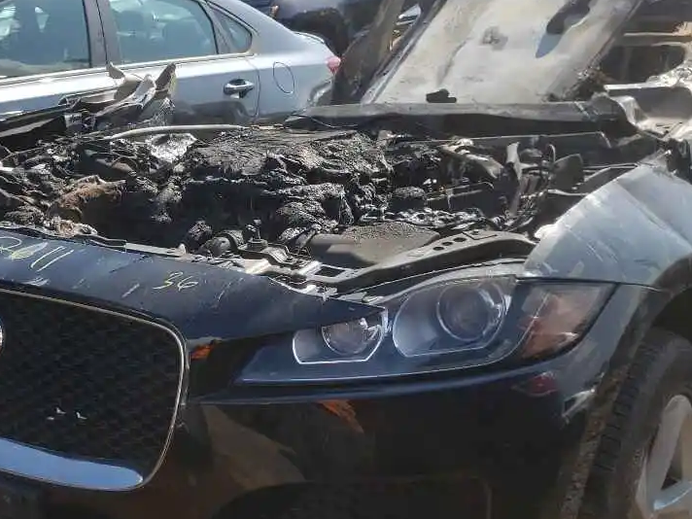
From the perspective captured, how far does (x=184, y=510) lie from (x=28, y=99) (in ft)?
11.6

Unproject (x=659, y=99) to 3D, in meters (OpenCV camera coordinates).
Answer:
(0.83, -0.42, 3.28)

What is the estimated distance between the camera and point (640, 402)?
249 centimetres

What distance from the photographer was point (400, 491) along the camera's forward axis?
2.19 metres

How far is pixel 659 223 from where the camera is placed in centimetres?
271

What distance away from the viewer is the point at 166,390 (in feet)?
7.48

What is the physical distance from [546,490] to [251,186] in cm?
118

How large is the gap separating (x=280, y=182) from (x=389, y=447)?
3.58ft

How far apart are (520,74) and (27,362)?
2.13m

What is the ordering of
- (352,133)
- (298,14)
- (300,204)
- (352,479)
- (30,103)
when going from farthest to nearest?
(298,14) → (30,103) → (352,133) → (300,204) → (352,479)

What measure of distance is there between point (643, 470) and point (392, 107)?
159 centimetres

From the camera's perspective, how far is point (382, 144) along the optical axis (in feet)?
11.5

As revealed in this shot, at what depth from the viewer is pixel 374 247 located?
8.42 feet

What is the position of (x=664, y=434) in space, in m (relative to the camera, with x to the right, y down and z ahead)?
(0.69, 0.38, 2.70)

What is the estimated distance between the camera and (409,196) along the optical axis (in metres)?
3.04

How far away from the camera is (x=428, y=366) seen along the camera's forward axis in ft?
7.24

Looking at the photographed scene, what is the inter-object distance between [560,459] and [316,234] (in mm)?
794

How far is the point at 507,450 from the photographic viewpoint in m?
2.19

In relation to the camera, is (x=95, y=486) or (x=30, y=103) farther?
(x=30, y=103)

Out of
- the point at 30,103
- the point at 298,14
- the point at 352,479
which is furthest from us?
the point at 298,14

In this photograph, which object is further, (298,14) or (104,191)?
(298,14)

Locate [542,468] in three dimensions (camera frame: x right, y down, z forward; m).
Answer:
(0.35, 0.38, 2.22)

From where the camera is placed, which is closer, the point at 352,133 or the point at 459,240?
the point at 459,240
